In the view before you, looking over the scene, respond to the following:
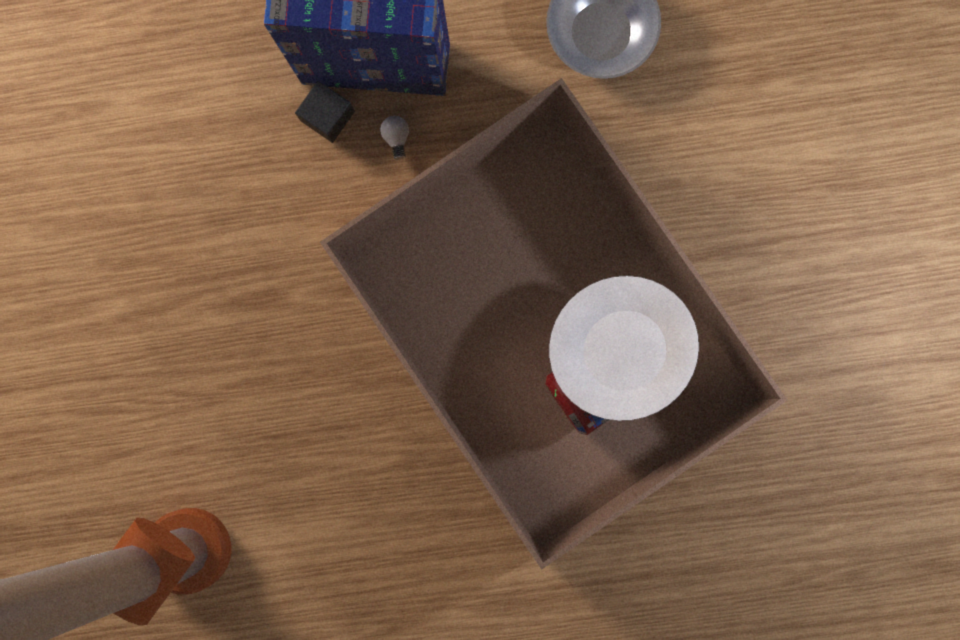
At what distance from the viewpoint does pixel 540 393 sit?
4.516ft

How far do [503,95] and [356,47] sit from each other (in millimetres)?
223

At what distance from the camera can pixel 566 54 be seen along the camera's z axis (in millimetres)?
1386

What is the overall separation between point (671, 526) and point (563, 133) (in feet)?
1.479

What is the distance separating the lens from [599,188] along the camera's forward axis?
139.1 cm

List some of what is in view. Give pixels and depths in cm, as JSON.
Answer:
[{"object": "plate", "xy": [623, 348], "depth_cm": 129.8}, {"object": "bowl", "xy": [603, 34], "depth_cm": 140.2}]

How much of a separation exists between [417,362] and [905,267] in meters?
0.550

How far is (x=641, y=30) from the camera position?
4.571 feet

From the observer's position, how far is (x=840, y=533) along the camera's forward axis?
1.361 metres

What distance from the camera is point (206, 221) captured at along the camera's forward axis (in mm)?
1401

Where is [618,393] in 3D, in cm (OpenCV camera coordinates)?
(14.2, 7.6, 128.4)

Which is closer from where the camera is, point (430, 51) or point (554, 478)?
point (430, 51)

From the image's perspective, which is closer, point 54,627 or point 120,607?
point 54,627

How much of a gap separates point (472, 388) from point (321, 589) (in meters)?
0.275

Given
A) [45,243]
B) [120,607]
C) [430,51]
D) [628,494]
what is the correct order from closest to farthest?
[120,607] < [430,51] < [628,494] < [45,243]

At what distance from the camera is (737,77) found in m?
1.400

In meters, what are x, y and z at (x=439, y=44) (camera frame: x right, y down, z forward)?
(-0.041, -0.278, 1.258)

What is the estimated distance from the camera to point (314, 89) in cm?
136.4
